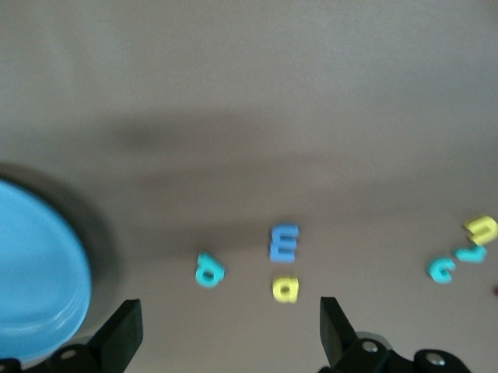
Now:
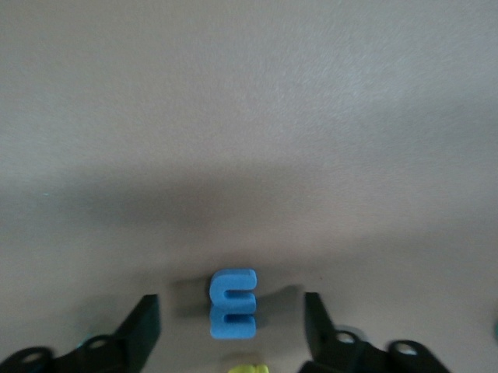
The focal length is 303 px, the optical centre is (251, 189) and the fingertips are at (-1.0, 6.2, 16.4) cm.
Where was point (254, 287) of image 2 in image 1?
[296, 235]
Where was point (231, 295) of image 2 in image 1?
[283, 239]
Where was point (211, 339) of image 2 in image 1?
[268, 262]
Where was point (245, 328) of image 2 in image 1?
[289, 257]
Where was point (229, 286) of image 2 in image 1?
[282, 234]
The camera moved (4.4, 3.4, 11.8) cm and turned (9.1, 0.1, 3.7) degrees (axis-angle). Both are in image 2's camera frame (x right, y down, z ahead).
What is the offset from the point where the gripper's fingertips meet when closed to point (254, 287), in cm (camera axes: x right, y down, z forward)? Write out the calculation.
Same point in image 1: (296, 235)
Lens distortion: small
With the camera's turn undone = (296, 235) rotated by (-9.1, -0.1, -3.7) degrees = (302, 283)
Disparity in x = 302 - 254 = 48 px
Pixels from centre = 302 - 251 = 51 px
Depth = (focal length · move right - pixels from centre · move ahead) / disparity = (303 · 4.4 - 51 · 11.8) / 48 = (1333.2 - 601.8) / 48 = 731.4 / 48 = 15.2 cm
Right of the camera = (x - centre x) · depth / focal length = (254 - 251) · 15.2 / 303 = 0.2 cm
Down from the camera = (y - centre y) · depth / focal length = (287 - 189) · 15.2 / 303 = 4.9 cm
From the fingertips = (right, down, depth) - fingertips = (0.2, 4.9, 15.2) - (-1.0, 6.2, 16.4) = (1.2, -1.3, -1.2) cm
Between the fingers? maybe
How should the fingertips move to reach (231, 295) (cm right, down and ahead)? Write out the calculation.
Same point in image 1: (283, 239)
Lens distortion: small
With the camera's turn undone = (283, 239) rotated by (-9.1, -0.1, -3.7) degrees = (289, 288)
Disparity in x = 289 - 231 = 58 px
Pixels from centre = 289 - 251 = 38 px
Depth = (focal length · move right - pixels from centre · move ahead) / disparity = (303 · 4.4 - 38 · 11.8) / 58 = (1333.2 - 448.4) / 58 = 884.8 / 58 = 15.3 cm
Right of the camera = (x - centre x) · depth / focal length = (231 - 251) · 15.3 / 303 = -1.0 cm
Down from the camera = (y - centre y) · depth / focal length = (295 - 189) · 15.3 / 303 = 5.4 cm
From the fingertips = (right, down, depth) - fingertips = (-1.0, 5.4, 15.3) - (-1.0, 6.2, 16.4) = (0.0, -0.8, -1.1) cm
Between the fingers? yes
